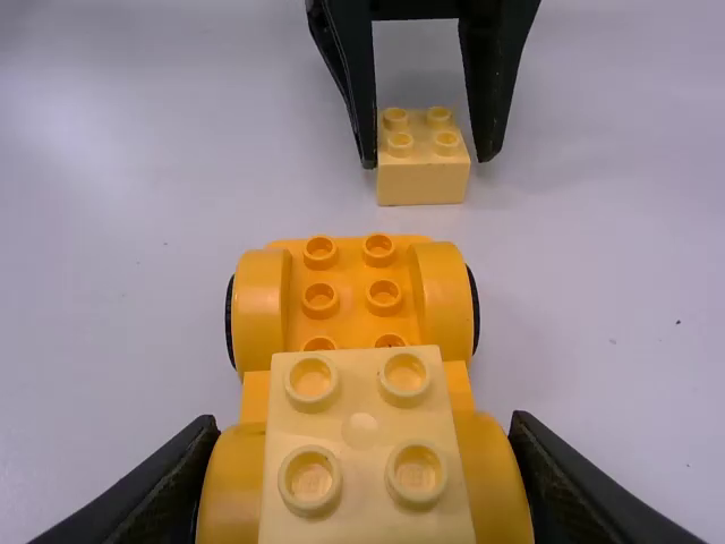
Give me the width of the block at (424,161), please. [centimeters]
roughly 3.2 cm

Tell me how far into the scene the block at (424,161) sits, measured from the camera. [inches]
About 6.1 in from the camera.

